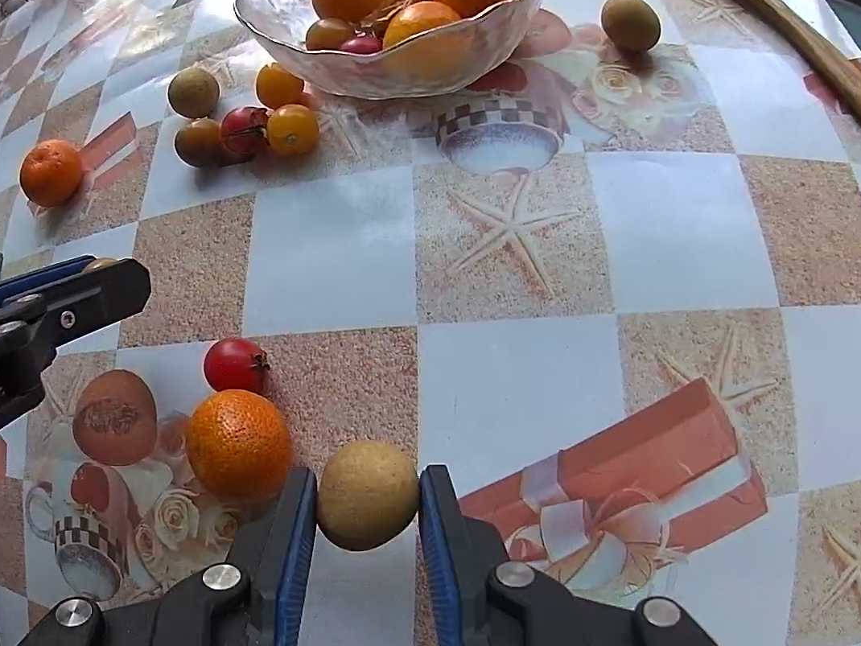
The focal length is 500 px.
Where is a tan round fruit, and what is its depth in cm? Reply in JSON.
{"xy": [369, 497], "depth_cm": 10.6}
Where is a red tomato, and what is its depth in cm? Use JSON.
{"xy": [236, 363], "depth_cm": 16.3}
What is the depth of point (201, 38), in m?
0.238
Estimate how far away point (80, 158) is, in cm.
24.4
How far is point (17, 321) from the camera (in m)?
0.093
